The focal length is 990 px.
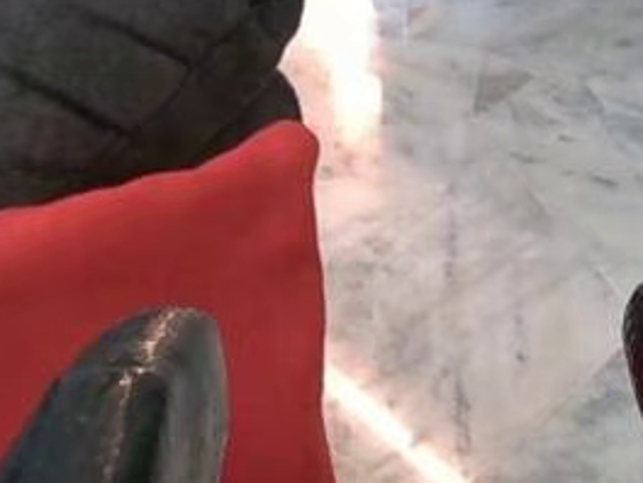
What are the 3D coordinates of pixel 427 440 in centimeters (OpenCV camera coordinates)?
(9.7, 18.2, 89.0)

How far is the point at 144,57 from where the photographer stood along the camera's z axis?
13.43 inches

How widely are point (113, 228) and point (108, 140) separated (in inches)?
2.86

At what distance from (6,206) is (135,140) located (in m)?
0.050

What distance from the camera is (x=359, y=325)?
1.024m

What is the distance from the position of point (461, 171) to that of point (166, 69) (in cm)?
93.4

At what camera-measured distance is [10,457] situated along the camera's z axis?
0.227 feet

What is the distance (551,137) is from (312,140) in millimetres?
1030

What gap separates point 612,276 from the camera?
106.2 cm

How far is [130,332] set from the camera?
8.4 centimetres

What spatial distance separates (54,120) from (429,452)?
0.628 metres

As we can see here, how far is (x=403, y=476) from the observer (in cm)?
85.8

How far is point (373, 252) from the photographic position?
112.5 centimetres

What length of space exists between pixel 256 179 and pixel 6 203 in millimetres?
85

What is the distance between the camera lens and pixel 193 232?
29.0 cm

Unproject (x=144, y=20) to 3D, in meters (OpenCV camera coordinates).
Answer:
(-0.060, -0.074, 0.341)

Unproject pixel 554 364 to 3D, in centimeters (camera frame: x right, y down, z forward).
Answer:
(22.8, 12.1, 96.1)

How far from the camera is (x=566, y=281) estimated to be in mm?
1059
